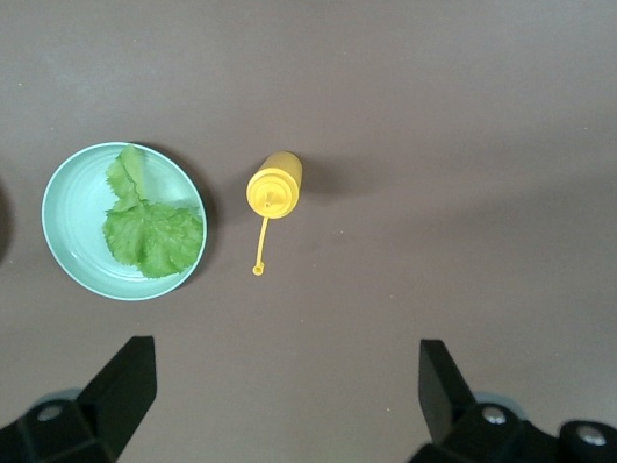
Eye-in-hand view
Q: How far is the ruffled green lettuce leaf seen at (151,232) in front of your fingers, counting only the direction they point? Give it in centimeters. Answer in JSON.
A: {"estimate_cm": 38.7}
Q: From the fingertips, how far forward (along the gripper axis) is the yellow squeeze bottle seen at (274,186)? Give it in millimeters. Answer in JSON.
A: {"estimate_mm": 247}
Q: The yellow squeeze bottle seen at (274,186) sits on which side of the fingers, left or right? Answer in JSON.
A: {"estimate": "left"}
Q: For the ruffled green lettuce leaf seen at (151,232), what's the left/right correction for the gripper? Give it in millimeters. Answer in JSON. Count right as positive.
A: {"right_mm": -194}
